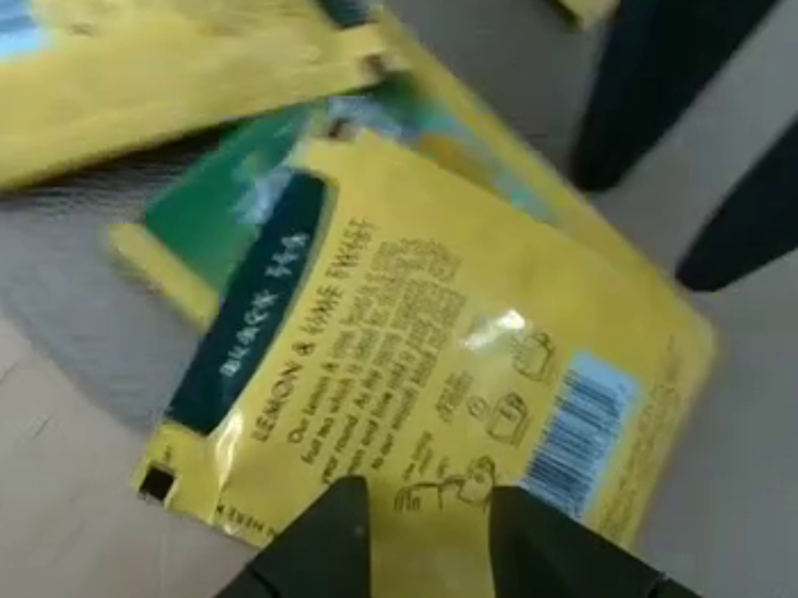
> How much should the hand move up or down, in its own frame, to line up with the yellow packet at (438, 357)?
0.8 inches up.
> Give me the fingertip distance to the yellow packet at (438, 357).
0.9 inches.
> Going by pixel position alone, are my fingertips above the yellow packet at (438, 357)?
No.
